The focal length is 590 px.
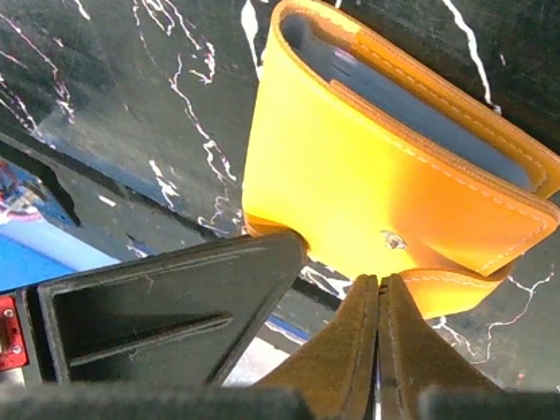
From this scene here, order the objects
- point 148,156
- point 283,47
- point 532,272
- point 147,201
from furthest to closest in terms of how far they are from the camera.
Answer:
point 147,201, point 148,156, point 532,272, point 283,47

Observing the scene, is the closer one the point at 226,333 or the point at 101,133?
the point at 226,333

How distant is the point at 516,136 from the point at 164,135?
0.488ft

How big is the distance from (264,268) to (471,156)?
9.1 centimetres

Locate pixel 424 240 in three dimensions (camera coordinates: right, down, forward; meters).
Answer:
(0.038, 0.008, 0.149)

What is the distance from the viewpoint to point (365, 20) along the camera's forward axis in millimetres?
127

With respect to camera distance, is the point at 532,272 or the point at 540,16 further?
the point at 532,272

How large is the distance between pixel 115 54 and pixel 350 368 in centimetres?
15.7

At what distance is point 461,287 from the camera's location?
0.510ft

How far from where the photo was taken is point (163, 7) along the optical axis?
0.168m

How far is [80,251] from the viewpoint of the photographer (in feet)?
1.702

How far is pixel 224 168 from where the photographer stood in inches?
9.13

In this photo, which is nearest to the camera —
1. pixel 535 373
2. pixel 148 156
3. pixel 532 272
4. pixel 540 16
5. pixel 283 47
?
pixel 540 16

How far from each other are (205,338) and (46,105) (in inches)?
5.67

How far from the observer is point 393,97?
5.06 inches

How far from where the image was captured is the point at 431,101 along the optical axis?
0.416 feet

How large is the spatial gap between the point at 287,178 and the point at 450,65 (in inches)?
2.35

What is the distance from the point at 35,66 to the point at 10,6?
0.110 feet

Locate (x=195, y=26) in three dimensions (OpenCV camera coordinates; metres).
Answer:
(-0.022, -0.050, 0.166)

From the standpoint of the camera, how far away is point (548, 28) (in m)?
0.101

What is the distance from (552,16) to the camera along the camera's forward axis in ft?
0.322

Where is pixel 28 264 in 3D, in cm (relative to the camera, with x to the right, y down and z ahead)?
(-24.5, 5.4, 63.4)

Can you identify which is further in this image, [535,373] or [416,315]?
[535,373]
